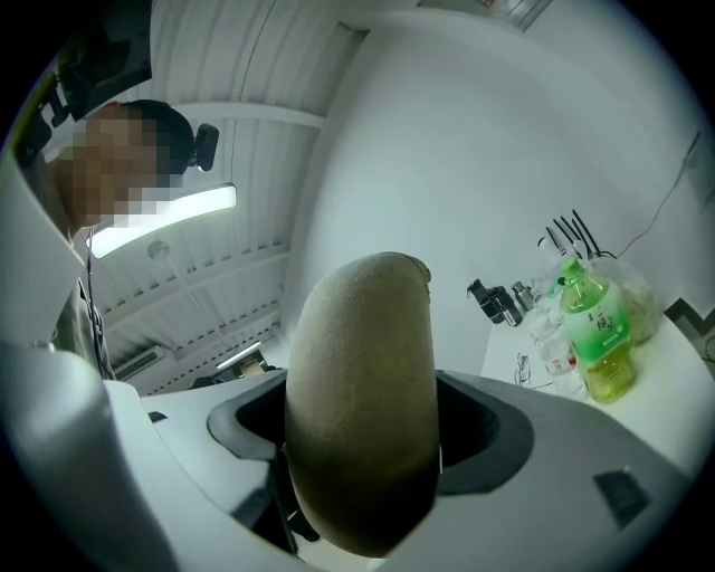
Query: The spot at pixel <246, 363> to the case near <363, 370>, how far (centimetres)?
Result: around 558.9 cm
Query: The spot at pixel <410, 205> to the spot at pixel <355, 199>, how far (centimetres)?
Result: around 47.5 cm
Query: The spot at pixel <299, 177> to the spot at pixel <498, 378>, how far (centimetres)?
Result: around 228.6 cm
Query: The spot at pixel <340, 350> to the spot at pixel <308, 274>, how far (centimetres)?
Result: around 225.2 cm
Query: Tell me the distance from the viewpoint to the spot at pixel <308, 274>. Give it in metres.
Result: around 2.210 m
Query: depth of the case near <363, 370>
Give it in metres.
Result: around 0.072 m
